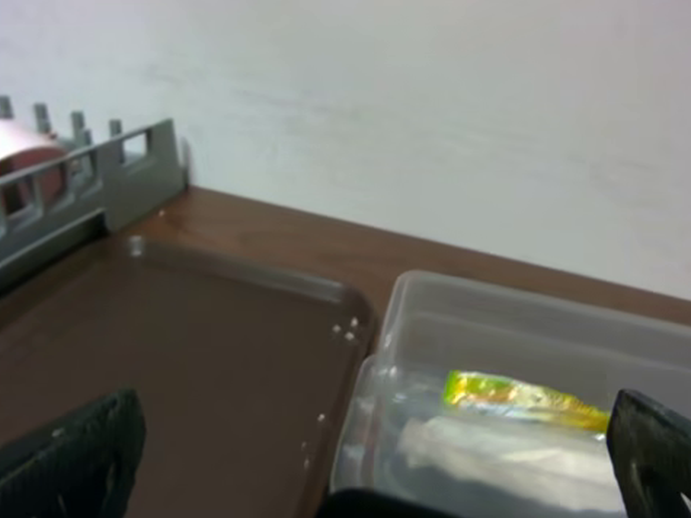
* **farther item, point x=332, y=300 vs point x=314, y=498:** Point x=332, y=300
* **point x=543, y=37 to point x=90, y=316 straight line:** 20.5 inches
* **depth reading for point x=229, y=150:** 25.1 inches
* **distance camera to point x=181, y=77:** 24.0 inches
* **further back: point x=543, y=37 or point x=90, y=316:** Point x=543, y=37
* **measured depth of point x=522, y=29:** 19.4 inches
